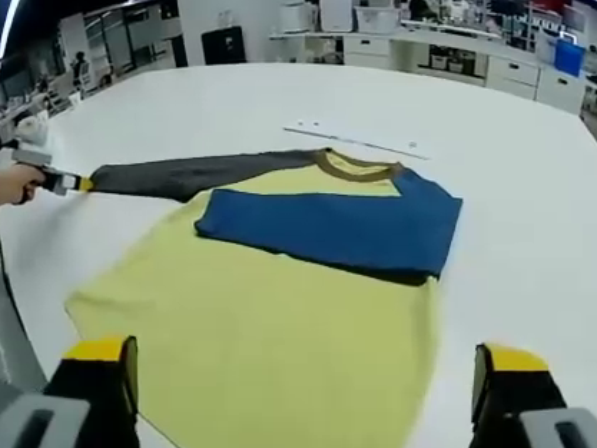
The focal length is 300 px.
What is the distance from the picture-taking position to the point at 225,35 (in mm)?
2301

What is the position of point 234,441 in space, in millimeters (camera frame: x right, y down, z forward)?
(-47, 162, 178)

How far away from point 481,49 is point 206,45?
2.40 m

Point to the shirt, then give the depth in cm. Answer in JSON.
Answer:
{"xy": [285, 331], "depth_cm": 25.2}

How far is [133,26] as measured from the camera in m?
4.52

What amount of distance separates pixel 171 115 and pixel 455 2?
5911 mm

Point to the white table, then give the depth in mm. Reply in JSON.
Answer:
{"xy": [514, 166], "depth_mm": 420}

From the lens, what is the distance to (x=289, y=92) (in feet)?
2.61

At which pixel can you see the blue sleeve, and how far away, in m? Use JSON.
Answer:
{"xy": [328, 224], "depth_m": 0.347}

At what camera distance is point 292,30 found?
2.25 meters

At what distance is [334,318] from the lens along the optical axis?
25.7 cm

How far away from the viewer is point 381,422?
0.592ft

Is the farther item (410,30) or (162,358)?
(410,30)

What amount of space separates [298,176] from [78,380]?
1.292ft

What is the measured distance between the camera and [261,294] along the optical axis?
11.25 inches

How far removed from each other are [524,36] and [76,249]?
20.046 feet

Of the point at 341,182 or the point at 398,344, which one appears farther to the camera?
the point at 341,182

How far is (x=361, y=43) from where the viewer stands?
6.569ft

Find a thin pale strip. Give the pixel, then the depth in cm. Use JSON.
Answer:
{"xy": [357, 140], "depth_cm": 51.9}

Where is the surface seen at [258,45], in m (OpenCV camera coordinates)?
(-0.404, -1.771, 2.601)

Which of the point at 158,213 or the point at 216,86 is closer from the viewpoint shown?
the point at 158,213
